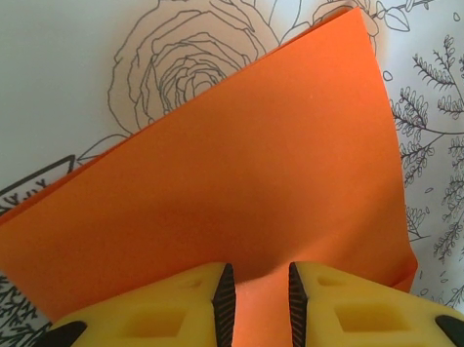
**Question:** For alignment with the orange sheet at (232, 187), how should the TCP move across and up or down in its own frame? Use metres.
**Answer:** Left by 0.007 metres; up by 0.023 metres.

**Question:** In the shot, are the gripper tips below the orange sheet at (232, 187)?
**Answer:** Yes.

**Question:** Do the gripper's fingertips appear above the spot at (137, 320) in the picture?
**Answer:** Yes.

